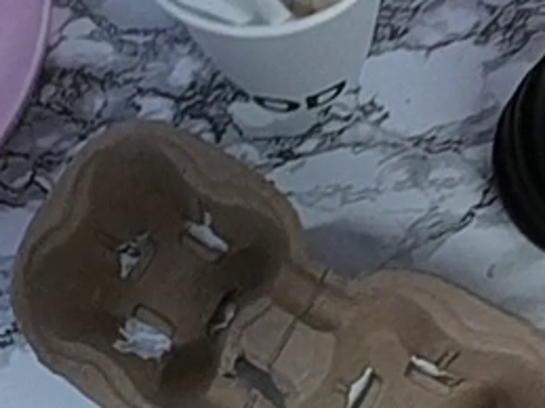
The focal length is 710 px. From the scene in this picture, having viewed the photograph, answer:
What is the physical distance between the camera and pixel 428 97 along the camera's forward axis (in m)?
0.304

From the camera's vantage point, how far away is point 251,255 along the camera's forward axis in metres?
0.288

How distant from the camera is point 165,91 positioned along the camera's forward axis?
0.321 m

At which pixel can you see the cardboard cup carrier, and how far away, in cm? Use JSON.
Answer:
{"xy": [289, 377], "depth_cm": 24.5}

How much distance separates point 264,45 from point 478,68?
0.135 m

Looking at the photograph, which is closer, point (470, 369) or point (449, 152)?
point (470, 369)

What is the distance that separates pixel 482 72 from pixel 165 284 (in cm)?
16.8

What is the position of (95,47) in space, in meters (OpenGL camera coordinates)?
(-0.086, 0.074, -0.330)

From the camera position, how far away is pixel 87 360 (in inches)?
10.14

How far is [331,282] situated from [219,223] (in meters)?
0.056

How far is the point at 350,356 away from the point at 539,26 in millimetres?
173

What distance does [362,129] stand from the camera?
30.5 centimetres

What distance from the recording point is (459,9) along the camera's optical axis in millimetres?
311

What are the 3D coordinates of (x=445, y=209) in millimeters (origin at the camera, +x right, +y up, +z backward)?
(72, -3, -293)

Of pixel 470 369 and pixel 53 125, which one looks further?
pixel 53 125

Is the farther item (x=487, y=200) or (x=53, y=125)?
(x=53, y=125)

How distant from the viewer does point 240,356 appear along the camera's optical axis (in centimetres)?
25.0

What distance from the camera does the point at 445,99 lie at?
303 mm
